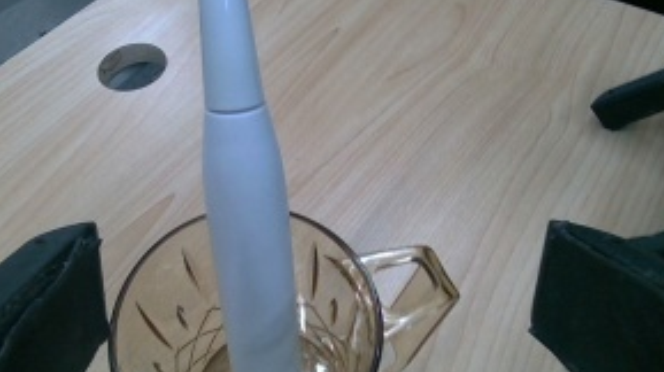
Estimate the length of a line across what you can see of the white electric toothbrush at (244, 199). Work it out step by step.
Actual size ≈ 2.1 cm
Edges: (208, 205), (285, 194)
Apparent size = √((285 - 208)² + (205 - 194)²) = 78 px
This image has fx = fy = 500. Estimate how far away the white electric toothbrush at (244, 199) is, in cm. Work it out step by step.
Depth = focal length · actual size / apparent size = 500 · 2.1 / 78 = 13.5 cm
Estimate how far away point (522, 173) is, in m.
0.281
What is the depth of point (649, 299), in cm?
7.0
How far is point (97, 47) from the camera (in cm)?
36.7
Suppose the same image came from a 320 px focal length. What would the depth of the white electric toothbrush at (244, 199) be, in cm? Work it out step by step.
Depth = focal length · actual size / apparent size = 320 · 2.1 / 78 = 8.6 cm
